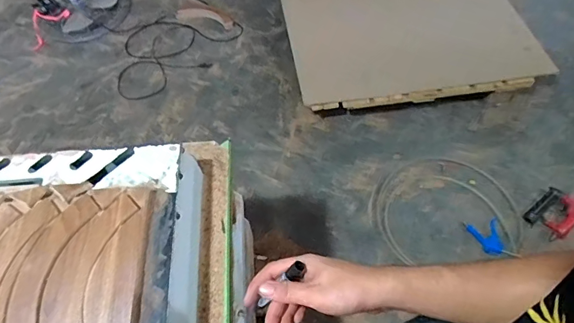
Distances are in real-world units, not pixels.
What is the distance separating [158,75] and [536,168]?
174.5cm

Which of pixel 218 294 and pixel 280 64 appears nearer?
pixel 218 294

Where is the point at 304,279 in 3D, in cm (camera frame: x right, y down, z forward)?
(2.0, 13.6, 48.5)

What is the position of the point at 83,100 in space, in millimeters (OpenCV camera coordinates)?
(-966, -291, 1996)

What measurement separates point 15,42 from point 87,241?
2042mm

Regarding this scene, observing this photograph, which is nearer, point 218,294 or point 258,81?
point 218,294

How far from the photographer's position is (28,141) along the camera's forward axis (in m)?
1.890

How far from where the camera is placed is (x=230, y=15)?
2.255 meters

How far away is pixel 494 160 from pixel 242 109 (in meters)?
1.112

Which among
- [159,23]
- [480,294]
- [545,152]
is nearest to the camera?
[480,294]

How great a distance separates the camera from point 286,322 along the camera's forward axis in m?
0.523

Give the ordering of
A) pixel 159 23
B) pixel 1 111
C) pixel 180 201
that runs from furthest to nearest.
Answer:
pixel 159 23
pixel 1 111
pixel 180 201

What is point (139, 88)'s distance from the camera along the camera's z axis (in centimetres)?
199.8

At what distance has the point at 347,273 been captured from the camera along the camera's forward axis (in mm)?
470

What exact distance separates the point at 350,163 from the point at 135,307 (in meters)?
1.278

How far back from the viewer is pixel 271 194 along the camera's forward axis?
169.9 cm

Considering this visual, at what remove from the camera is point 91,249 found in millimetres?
679

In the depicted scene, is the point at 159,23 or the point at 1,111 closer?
the point at 1,111

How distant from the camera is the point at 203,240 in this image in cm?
83.6

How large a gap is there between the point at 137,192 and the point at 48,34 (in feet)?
6.105

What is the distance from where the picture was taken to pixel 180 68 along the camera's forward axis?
2072 mm

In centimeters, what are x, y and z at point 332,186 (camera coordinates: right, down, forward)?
(18.5, 10.1, 172.1)

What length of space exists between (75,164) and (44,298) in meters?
0.260
